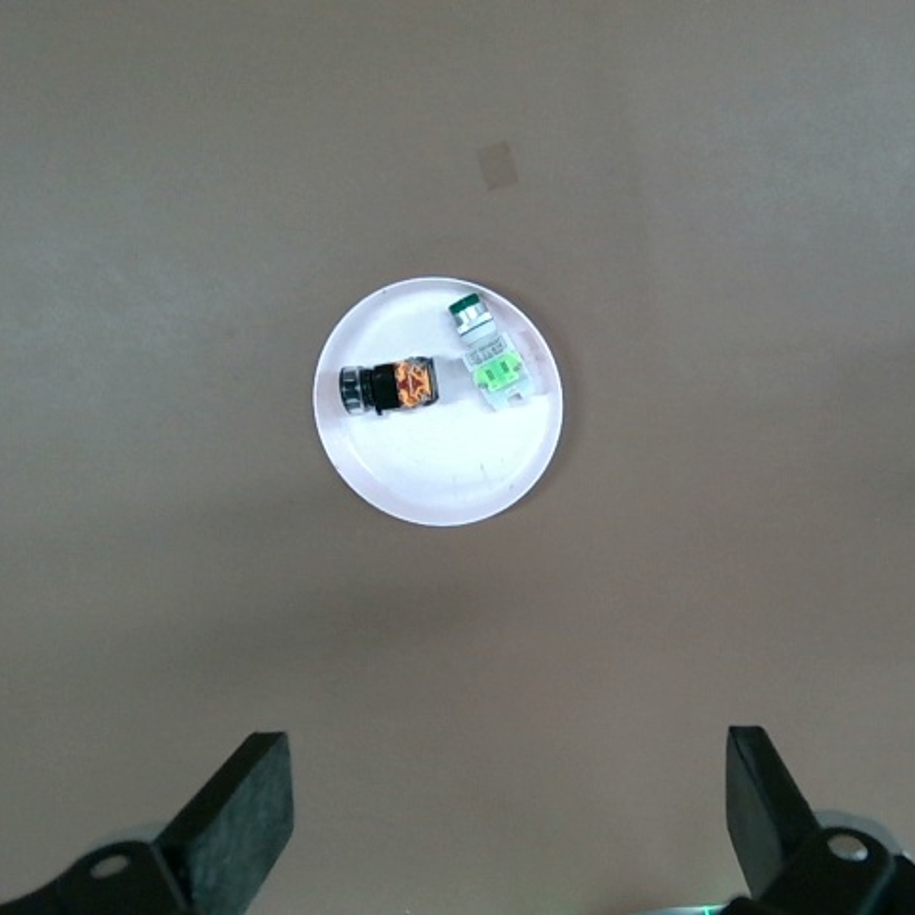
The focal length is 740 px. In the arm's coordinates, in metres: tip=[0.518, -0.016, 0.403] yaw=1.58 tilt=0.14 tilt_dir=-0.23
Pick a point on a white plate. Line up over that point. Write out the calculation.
White plate: at (450, 462)
Where the gripper would land: (564, 429)
Error right in the picture ≈ -0.087 m
Error up in the picture ≈ -0.023 m
Picture right, in the arm's axes = (cos(yaw), sin(yaw)) = (cos(1.58), sin(1.58)) = (-0.009, 1.000)
Picture up, in the arm's axes = (-sin(yaw), cos(yaw)) = (-1.000, -0.009)
Move = error right * picture right + error up * picture up = -0.087 * (-0.009, 1.000) + (-0.023) * (-1.000, -0.009) = (0.024, -0.087) m
New position = tip + move = (0.518, -0.016) + (0.024, -0.087) = (0.542, -0.103) m
Length of the move = sqrt(0.024^2 + (-0.087)^2) = 0.090 m
Lined up before the move (within 0.02 m)? 0.090 >= 0.02, so no
